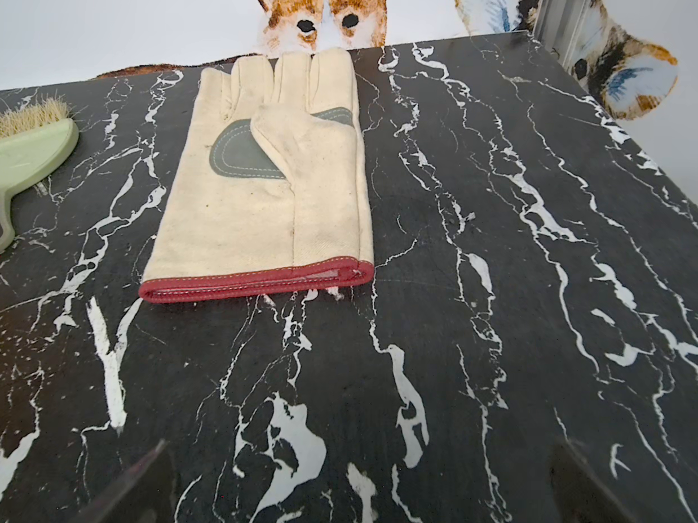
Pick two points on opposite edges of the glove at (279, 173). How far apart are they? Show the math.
Actual size ~ 13.1 cm
Edges: (174, 181), (364, 167)
Apparent size = sqrt((364 - 174)**2 + (181 - 167)**2) = 191 px
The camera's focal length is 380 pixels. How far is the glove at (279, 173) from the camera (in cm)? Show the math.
Distance from the camera = focal length * actual size / apparent size = 380 * 13.1 / 191 = 26.1 cm
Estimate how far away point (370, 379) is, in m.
0.183
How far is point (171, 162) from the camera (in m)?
0.292
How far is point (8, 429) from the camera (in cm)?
17.4
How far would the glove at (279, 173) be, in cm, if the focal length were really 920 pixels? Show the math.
Distance from the camera = focal length * actual size / apparent size = 920 * 13.1 / 191 = 63.1 cm
